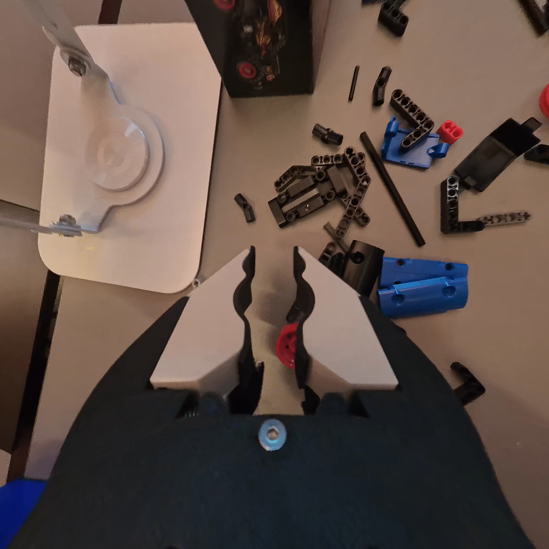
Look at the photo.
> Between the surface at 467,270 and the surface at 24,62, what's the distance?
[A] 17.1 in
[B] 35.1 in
[A]
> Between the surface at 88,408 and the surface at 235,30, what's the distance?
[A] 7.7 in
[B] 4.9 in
[A]
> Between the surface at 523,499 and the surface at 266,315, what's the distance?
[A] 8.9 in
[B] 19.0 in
[A]
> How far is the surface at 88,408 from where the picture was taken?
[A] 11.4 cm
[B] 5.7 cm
[B]
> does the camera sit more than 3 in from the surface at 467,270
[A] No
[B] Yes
[B]
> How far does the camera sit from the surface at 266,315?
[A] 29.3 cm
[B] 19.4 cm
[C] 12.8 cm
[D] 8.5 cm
[B]
